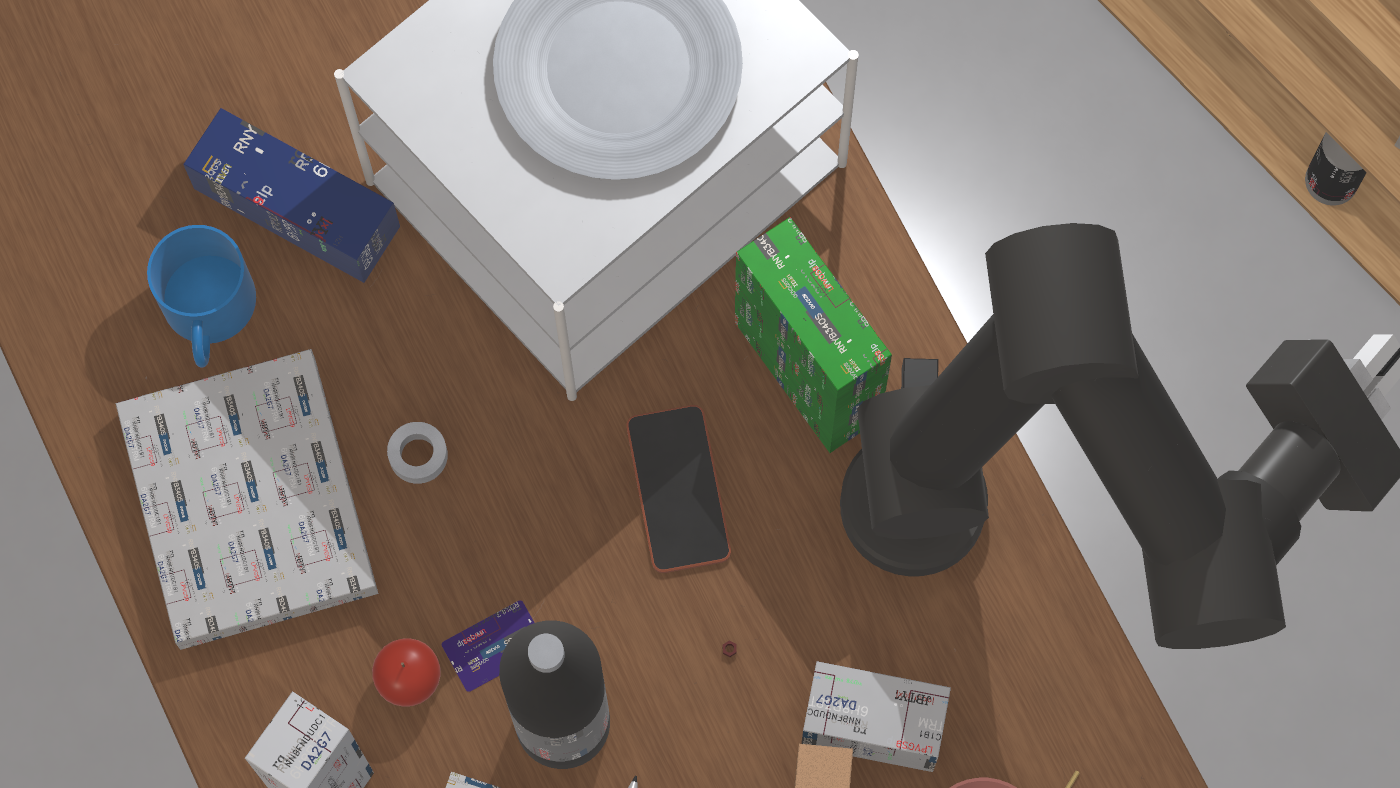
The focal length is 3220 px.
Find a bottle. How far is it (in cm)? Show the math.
Location: (555, 693)
Edges: (507, 704), (604, 685)
Apparent span = sqrt((604 - 507)**2 + (704 - 685)**2) = 99 px
Real span ~ 8.3 cm
Distance from the camera = focal length * real span / apparent span = 3220 * 8.3 / 99 = 270.0 cm
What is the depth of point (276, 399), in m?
3.04
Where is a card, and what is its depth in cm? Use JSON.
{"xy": [485, 645], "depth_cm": 300.2}
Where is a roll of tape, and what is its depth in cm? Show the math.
Location: (414, 434)
Edges: (403, 425), (431, 479)
Apparent span = sqrt((431 - 403)**2 + (479 - 425)**2) = 61 px
Real span ~ 5.9 cm
Distance from the camera = focal length * real span / apparent span = 3220 * 5.9 / 61 = 311.4 cm
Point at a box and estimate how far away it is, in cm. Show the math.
Location: (292, 195)
Edges: (198, 143), (386, 247)
Apparent span = sqrt((386 - 198)**2 + (247 - 143)**2) = 215 px
Real span ~ 20.4 cm
Distance from the camera = focal length * real span / apparent span = 3220 * 20.4 / 215 = 305.5 cm
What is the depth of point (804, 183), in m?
3.12
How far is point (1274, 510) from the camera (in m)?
2.57
